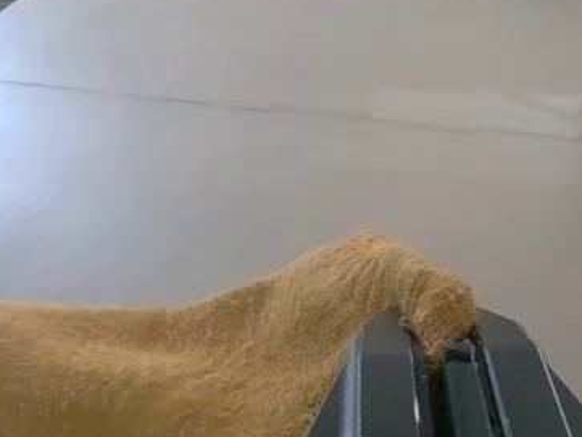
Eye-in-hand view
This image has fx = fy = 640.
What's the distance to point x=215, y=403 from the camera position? Approximately 11.8 cm.
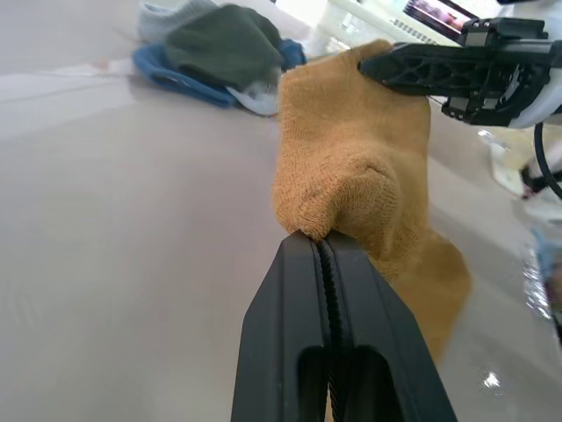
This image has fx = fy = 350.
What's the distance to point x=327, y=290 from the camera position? Approximately 7.0 cm.
